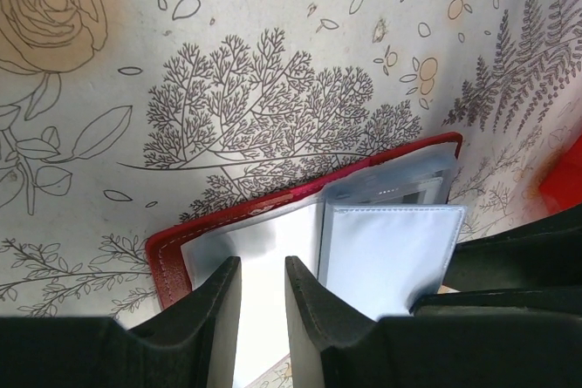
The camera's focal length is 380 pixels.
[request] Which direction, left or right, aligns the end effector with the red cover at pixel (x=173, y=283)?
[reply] left
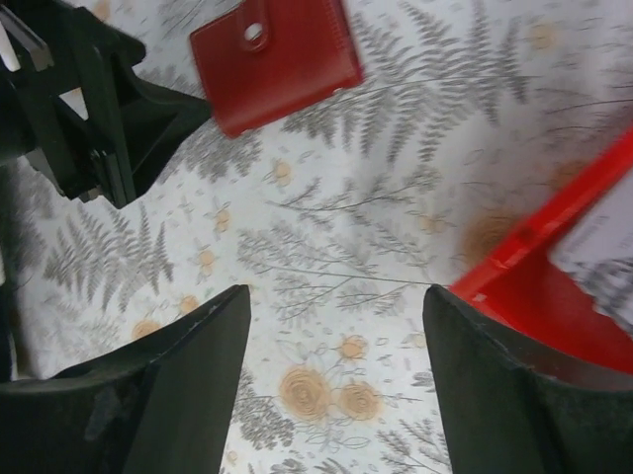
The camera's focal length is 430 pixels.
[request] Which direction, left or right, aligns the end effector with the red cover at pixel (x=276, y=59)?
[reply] left
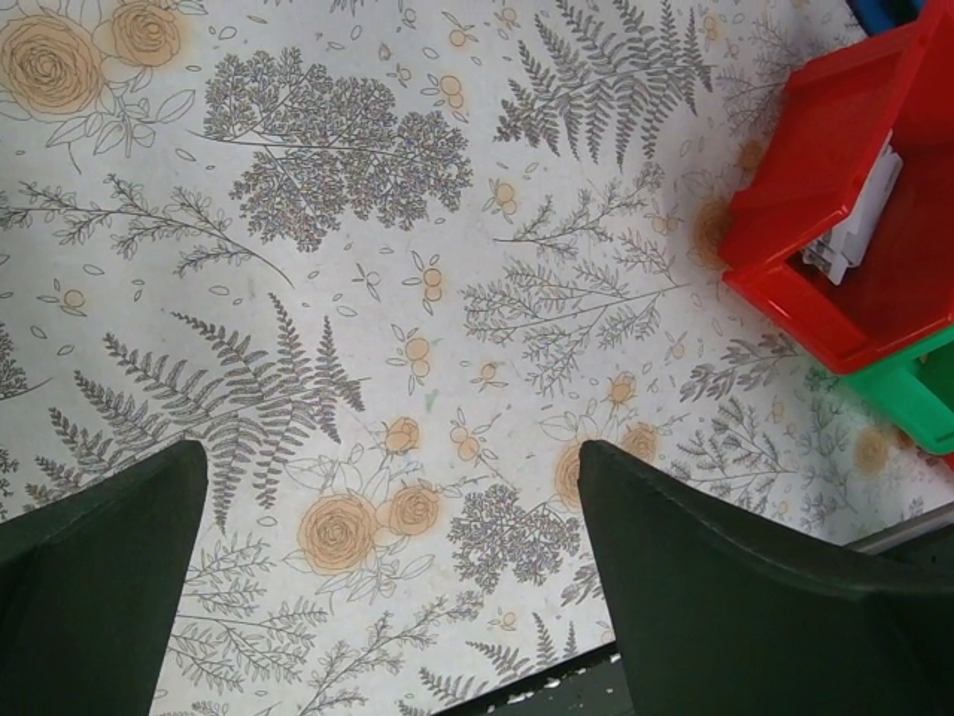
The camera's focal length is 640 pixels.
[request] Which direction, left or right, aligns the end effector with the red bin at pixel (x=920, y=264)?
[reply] right
